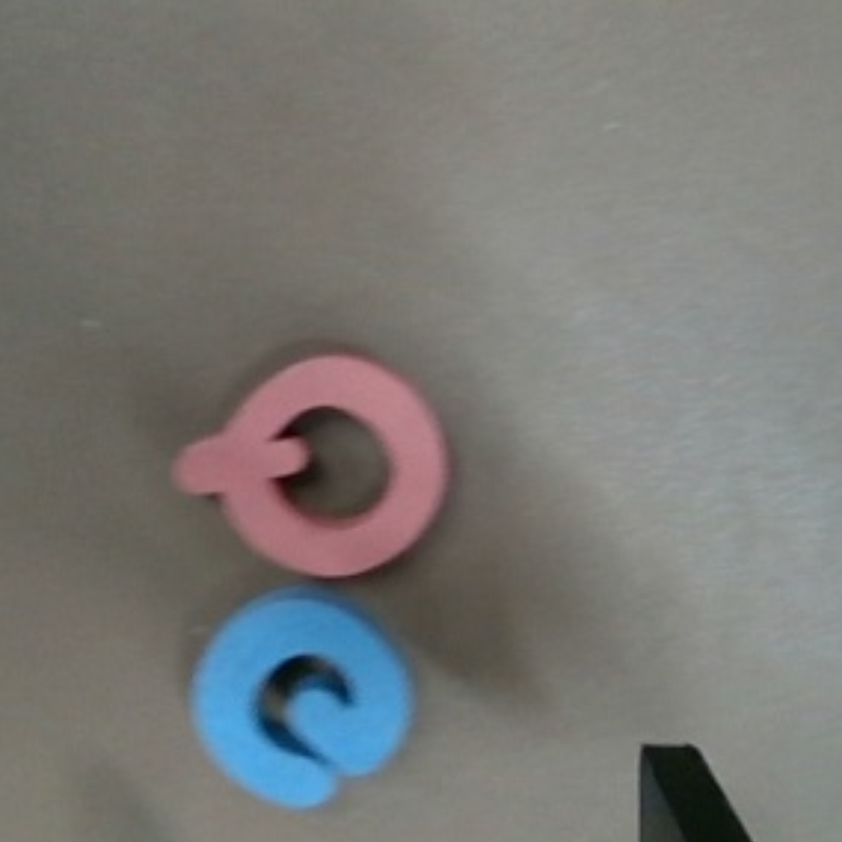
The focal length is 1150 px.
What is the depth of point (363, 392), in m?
0.168
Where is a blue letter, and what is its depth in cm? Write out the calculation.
Position in the image: (300, 701)
Edges: (226, 771), (374, 622)
Size in pixels = √((374 − 226)² + (771 − 622)²) = 210 px
Actual size ≈ 3.2 cm
Distance from the camera = focal length × actual size / size in pixels = 1150 × 3.2 / 210 = 17.5 cm
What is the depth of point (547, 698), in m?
0.180
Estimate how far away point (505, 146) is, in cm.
17.0
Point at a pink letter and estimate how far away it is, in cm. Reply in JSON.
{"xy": [336, 466], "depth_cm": 17.5}
